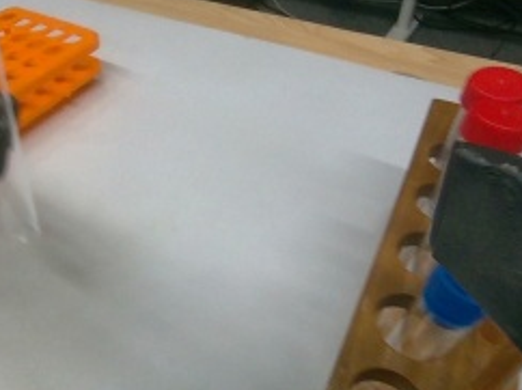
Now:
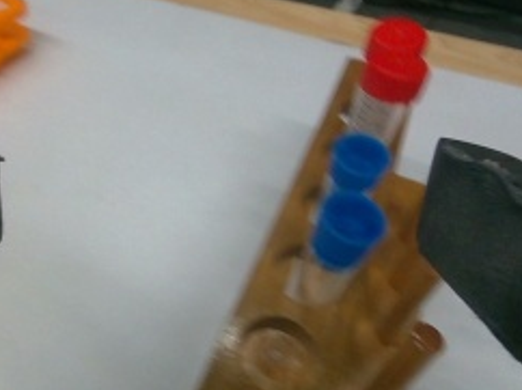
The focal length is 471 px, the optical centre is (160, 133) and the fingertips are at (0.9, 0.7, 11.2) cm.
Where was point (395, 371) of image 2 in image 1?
out of view
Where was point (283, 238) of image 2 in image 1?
[381, 286]
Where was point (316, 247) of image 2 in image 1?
[429, 302]
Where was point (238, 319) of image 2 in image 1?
[341, 370]
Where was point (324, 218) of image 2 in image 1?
[441, 275]
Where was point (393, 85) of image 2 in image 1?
[501, 136]
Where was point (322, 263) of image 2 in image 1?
[433, 318]
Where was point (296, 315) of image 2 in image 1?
[402, 368]
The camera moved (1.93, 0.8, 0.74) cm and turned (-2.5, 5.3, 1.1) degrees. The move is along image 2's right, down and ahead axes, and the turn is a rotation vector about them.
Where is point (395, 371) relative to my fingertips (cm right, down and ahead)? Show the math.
In image 1: out of view, so can't triangulate
Depth ≈ 15.8 cm
Right of the camera ≈ 8.0 cm
Down from the camera ≈ 8.1 cm
From the fingertips = (right, down, depth) - fingertips = (8.0, 8.1, 15.8) - (0.9, 0.7, 11.2) = (7.1, 7.4, 4.6) cm
Between the fingers? no
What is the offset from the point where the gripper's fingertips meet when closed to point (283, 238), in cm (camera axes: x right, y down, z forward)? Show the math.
In image 1: (381, 286)
Lens distortion: small
With the camera's turn undone = (381, 286) rotated by (2.5, -5.3, -1.1) degrees = (330, 255)
Disparity in x = 330 - 283 = 47 px
Pixels from centre = 330 - 160 = 170 px
Depth = (focal length · move right - pixels from centre · move ahead) / disparity = (471 · 1.93 - 170 · 0.74) / 47 = (909.03 - 125.8) / 47 = 783.23 / 47 = 16.7 cm
Right of the camera = (x - centre x) · depth / focal length = (283 - 160) · 16.7 / 471 = 4.4 cm
Down from the camera = (y - centre y) · depth / focal length = (238 - 133) · 16.7 / 471 = 3.7 cm
From the fingertips = (right, down, depth) - fingertips = (4.4, 3.7, 16.7) - (0.9, 0.7, 11.2) = (3.5, 3.0, 5.5) cm
Between the fingers? no
